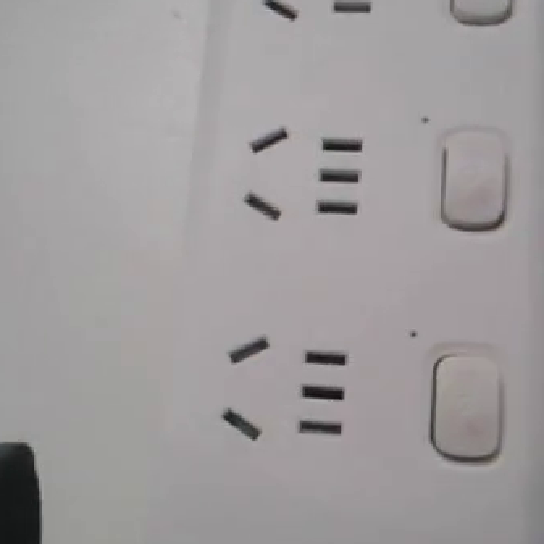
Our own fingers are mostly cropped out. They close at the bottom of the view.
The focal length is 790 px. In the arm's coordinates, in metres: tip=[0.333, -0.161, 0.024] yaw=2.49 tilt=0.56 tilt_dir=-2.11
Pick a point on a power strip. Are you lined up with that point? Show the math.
Power strip: pixel (360, 501)
Going straight down, the gripper lands at: (340, 523)
Gap right in the image ≈ 0.003 m
Gap up in the image ≈ 0.004 m
Image right, in the arm's axes = (cos(yaw), sin(yaw)) = (cos(2.49), sin(2.49)) = (-0.795, 0.606)
Image up, in the arm's axes = (-sin(yaw), cos(yaw)) = (-0.606, -0.795)
Move = gap right · image right + gap up · image up = 0.003 · (-0.795, 0.606) + 0.004 · (-0.606, -0.795) = (-0.005, -0.001) m
New position = tip + move = (0.333, -0.161) + (-0.005, -0.001) = (0.328, -0.162) m
Distance to move = √((-0.005)² + (-0.001)²) = 0.005 m
Lined up (within 0.02 m)? 0.005 < 0.02, so yes
